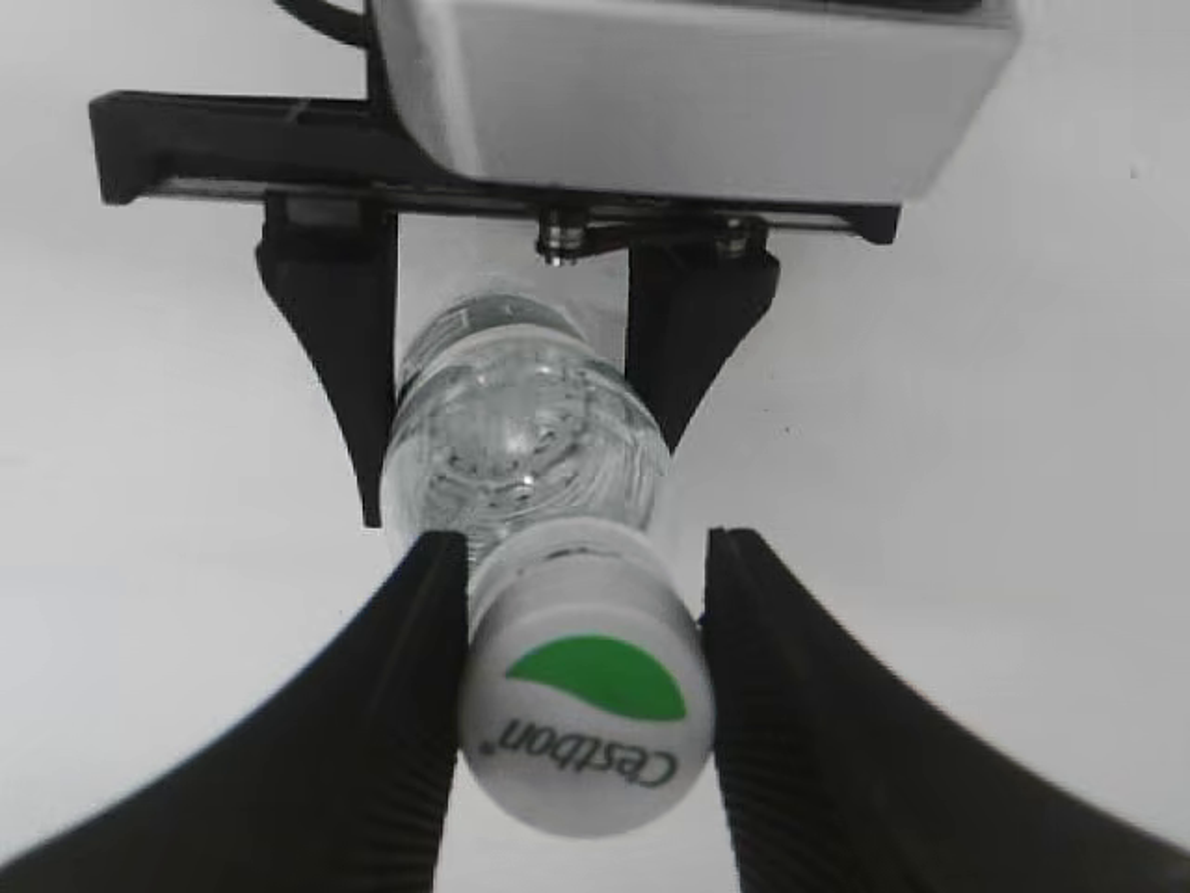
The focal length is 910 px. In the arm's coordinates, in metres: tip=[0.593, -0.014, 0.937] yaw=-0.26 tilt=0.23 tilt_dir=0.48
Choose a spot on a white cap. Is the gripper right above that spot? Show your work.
White cap: pixel (582, 709)
Going straight down, the gripper lands at: (590, 604)
Error right in the image ≈ -0.005 m
Error up in the image ≈ -0.002 m
Image right, in the arm's axes = (cos(yaw), sin(yaw)) = (cos(-0.26), sin(-0.26)) = (0.966, -0.257)
Image up, in the arm's axes = (-sin(yaw), cos(yaw)) = (0.257, 0.966)
Move = error right × image right + error up × image up = -0.005 × (0.966, -0.257) + (-0.002) × (0.257, 0.966) = (-0.005, -0.001) m
Target = tip + move = (0.593, -0.014) + (-0.005, -0.001) = (0.588, -0.015) m
Distance to move = √((-0.005)² + (-0.001)²) = 0.005 m
Lined up (within 0.02 m)? 0.005 < 0.02, so yes
